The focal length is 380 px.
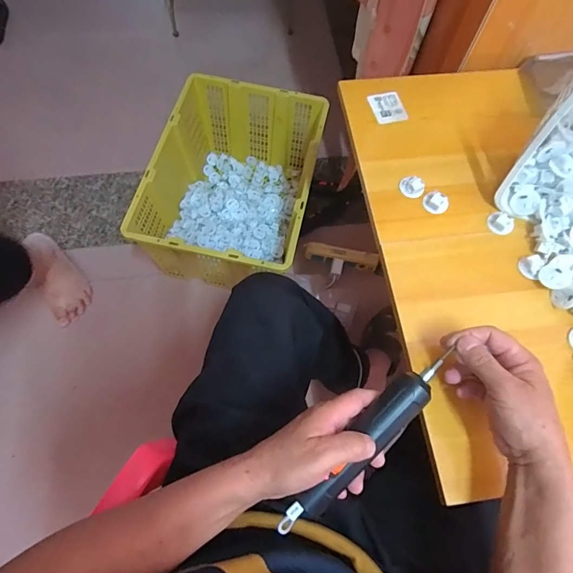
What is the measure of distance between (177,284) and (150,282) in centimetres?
7.0

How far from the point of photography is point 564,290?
0.46m

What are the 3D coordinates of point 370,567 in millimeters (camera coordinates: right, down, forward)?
(88, 296, 404)

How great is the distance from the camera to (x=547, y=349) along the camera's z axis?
0.44 m

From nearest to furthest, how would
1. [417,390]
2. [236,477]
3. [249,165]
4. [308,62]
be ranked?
[236,477] < [417,390] < [249,165] < [308,62]

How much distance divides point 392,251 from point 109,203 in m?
0.89

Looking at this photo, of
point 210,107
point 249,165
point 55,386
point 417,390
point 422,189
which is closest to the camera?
point 417,390

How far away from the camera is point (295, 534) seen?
1.375ft

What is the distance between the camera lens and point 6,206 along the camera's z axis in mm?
1053

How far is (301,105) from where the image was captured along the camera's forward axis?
0.97 meters

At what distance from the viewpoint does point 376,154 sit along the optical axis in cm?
55.4

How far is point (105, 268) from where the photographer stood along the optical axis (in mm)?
989

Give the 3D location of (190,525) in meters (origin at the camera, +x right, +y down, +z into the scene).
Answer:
(-0.081, 0.203, 0.325)

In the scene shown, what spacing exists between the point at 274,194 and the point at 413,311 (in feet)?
2.28

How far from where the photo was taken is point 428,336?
0.45 meters

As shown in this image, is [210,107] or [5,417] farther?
[210,107]

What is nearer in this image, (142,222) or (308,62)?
(142,222)

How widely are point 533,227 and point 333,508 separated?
0.44 metres

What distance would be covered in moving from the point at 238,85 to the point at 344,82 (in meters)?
0.43

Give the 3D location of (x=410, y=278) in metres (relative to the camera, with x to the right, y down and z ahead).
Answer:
(0.155, -0.010, 0.481)

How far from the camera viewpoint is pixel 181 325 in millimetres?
980

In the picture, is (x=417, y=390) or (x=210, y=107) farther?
(x=210, y=107)
